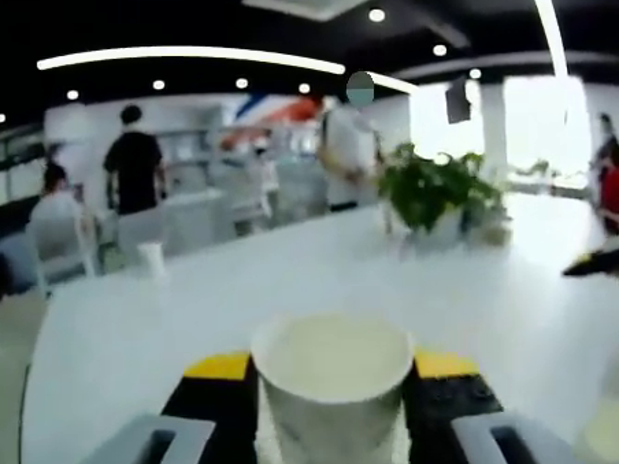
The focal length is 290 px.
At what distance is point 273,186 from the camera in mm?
3065

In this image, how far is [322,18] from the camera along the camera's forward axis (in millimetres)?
2242

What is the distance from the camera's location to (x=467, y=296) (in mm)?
501

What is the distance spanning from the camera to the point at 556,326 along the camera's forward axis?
1.097 feet

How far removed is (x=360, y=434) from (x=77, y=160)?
307.9 cm

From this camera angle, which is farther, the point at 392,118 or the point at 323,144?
the point at 392,118

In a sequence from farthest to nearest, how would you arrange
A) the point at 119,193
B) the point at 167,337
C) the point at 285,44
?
1. the point at 285,44
2. the point at 119,193
3. the point at 167,337

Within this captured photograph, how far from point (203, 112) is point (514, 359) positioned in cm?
530.4

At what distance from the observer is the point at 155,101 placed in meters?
3.94

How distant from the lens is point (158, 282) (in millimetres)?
701

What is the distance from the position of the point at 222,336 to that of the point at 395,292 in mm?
343

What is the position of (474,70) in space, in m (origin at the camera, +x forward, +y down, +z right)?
(3.965, -2.856, 2.890)

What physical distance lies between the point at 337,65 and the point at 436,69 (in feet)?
5.70

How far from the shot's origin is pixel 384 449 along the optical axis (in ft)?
0.31

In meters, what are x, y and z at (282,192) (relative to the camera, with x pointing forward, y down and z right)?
(3.007, -0.411, -0.277)

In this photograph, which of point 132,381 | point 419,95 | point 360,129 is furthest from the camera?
point 419,95

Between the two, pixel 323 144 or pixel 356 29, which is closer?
pixel 323 144

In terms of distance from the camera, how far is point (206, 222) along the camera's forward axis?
1023 mm

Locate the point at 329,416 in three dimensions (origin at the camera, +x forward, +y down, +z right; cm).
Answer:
(8.1, 6.0, 0.6)

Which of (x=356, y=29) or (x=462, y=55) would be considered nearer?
(x=356, y=29)

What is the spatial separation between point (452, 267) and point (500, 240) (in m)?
0.24

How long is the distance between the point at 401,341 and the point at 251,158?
18.099 ft

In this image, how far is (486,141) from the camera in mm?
4427
